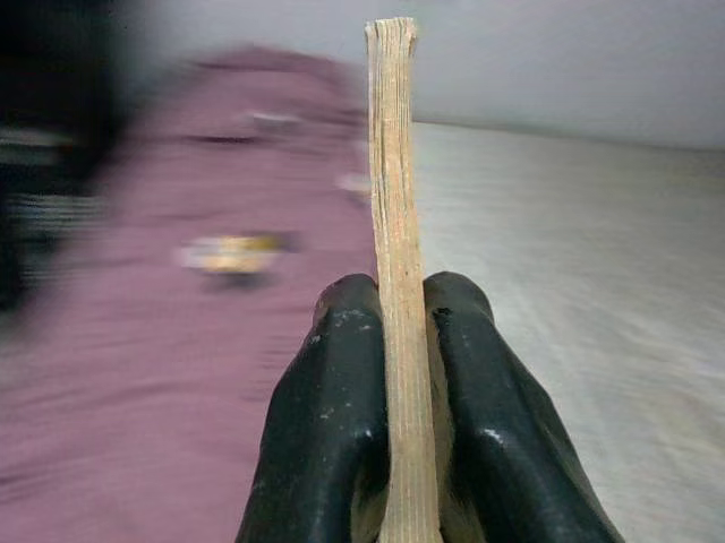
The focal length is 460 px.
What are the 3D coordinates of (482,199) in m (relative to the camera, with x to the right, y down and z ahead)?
(0.229, -0.141, 0.908)

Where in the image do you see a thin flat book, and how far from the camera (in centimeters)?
(397, 171), 10.5 centimeters

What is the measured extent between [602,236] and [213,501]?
0.781 metres

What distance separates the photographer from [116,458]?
39.6 centimetres

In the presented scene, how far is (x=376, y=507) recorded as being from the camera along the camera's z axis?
63 millimetres

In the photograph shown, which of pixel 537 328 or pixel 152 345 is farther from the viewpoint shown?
pixel 537 328

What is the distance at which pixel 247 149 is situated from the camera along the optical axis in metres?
0.883

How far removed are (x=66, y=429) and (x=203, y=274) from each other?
243 millimetres

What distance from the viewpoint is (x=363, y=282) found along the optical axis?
93 millimetres

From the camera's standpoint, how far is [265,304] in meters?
0.571

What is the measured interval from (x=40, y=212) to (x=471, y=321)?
41.68 inches

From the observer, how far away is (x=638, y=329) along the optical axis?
0.655 metres

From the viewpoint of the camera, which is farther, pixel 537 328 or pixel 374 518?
pixel 537 328

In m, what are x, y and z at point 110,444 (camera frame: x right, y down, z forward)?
(-0.225, 0.153, 0.406)

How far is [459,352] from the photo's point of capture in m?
0.068

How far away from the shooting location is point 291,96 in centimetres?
101.0

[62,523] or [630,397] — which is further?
[630,397]

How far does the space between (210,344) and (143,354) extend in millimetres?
69
